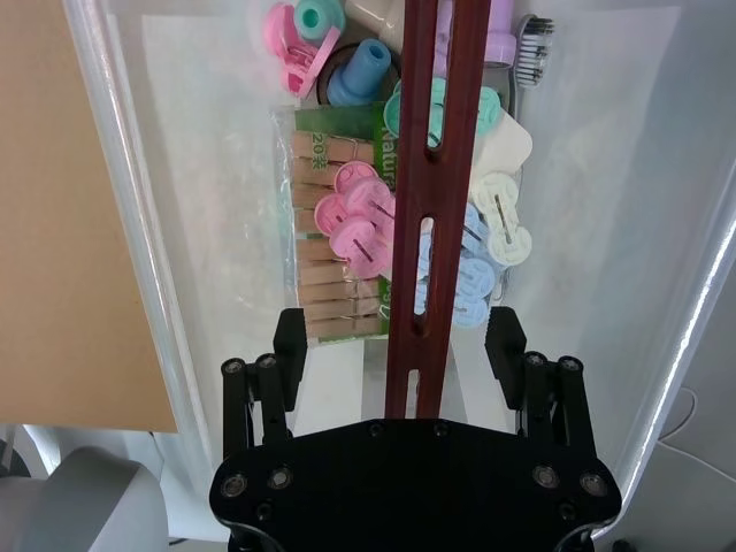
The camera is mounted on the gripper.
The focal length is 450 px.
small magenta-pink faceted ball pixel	not in frame
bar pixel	420,173
